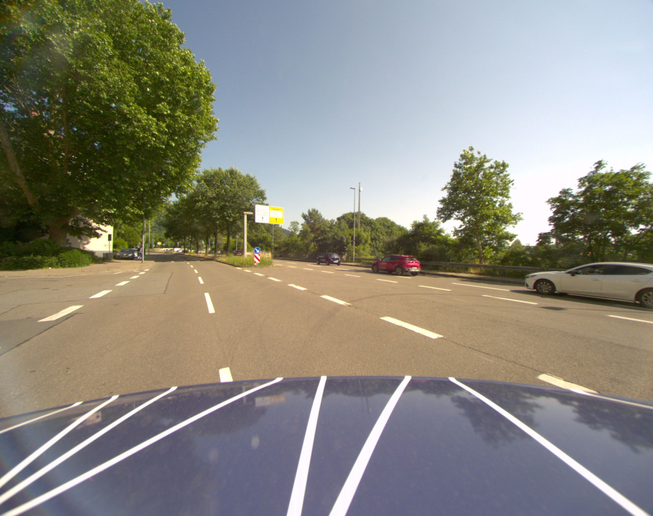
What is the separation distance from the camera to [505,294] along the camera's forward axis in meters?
11.0

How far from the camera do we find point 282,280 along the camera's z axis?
13381 mm

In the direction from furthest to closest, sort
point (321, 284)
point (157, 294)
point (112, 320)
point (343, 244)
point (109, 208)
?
point (343, 244) > point (109, 208) > point (321, 284) > point (157, 294) > point (112, 320)

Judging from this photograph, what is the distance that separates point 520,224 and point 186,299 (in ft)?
78.7

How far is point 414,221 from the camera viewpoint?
27.7 meters

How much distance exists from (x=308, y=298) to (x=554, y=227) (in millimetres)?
17209

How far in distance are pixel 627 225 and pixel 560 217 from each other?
2.88 meters

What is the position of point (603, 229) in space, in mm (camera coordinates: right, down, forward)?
(14625, -1521, 13318)

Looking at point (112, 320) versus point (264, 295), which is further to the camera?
point (264, 295)

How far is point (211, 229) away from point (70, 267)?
951 inches

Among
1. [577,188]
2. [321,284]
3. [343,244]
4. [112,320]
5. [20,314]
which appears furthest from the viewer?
[343,244]

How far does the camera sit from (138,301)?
7.84m

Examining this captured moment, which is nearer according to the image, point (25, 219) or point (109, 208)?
point (109, 208)

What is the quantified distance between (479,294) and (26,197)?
1208 inches

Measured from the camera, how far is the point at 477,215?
757 inches

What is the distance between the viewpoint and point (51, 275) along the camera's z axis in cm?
1484

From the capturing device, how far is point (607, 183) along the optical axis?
46.5ft

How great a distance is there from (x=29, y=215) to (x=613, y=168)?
38297 millimetres

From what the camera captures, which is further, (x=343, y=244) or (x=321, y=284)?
(x=343, y=244)

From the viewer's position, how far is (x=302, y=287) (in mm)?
10953

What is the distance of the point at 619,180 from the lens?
1338 cm

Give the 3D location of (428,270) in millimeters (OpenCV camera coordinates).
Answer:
(6783, 841, 16741)

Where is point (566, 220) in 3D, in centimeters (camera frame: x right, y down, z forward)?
(1461, -230, 1532)
